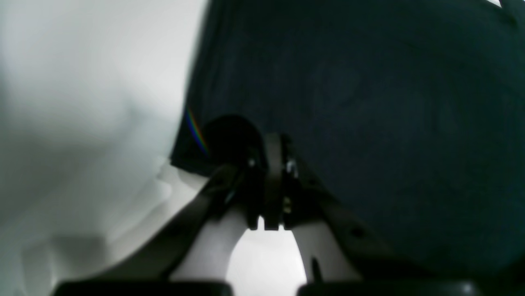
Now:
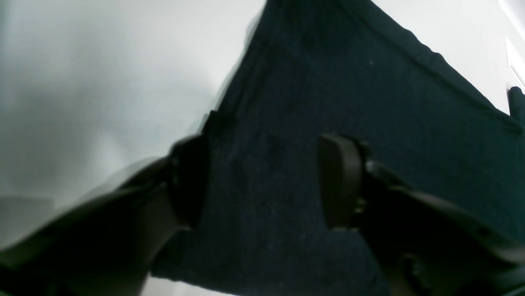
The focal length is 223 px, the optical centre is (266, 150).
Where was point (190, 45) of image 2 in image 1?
out of view
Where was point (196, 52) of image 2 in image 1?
out of view
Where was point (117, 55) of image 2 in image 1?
out of view
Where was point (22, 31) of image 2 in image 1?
out of view
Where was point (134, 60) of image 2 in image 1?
out of view
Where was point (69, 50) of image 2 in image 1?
out of view
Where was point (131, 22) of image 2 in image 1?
out of view
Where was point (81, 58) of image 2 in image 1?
out of view
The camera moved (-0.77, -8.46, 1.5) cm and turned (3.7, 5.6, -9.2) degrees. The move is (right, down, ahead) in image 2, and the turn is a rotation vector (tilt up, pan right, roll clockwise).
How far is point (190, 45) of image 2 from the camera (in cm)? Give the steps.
In image 1: out of view, so can't triangulate
Depth by eye ≈ 18.2 cm
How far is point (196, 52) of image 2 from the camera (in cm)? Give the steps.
In image 1: out of view, so can't triangulate
Depth by eye ≈ 18.4 cm
